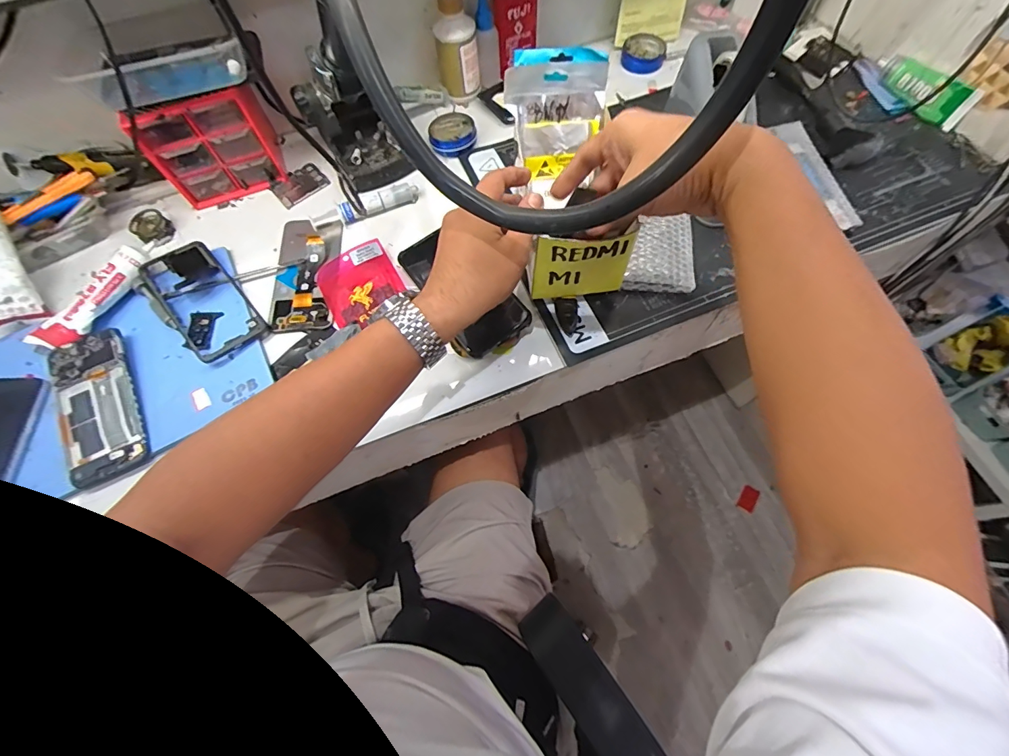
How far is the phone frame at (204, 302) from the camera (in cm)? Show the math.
Edge pixels: (167, 252), (233, 352)
True size across the line of sight: about 13.3 cm
Size in pixels = sqrt((233 - 167)^2 + (352 - 252)^2) = 120 px
Focal length: about 440 px
Depth = focal length * true size / size in pixels = 440 * 13.3 / 120 = 48.8 cm
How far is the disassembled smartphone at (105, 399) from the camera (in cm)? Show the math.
Edge pixels: (81, 338), (113, 478)
True size across the line of sight: about 14.7 cm
Size in pixels = sqrt((113 - 81)^2 + (478 - 338)^2) = 144 px
Depth = focal length * true size / size in pixels = 440 * 14.7 / 144 = 44.9 cm
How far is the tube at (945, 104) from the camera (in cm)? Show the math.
Edge pixels: (882, 66), (973, 107)
True size across the line of sight: about 12.9 cm
Size in pixels = sqrt((973 - 882)^2 + (107 - 66)^2) = 100 px
Depth = focal length * true size / size in pixels = 440 * 12.9 / 100 = 56.8 cm
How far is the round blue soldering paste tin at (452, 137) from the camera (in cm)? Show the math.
Edge pixels: (428, 133), (477, 133)
True size across the line of sight: about 6.5 cm
Size in pixels = 477 - 428 = 49 px
Depth = focal length * true size / size in pixels = 440 * 6.5 / 49 = 58.4 cm
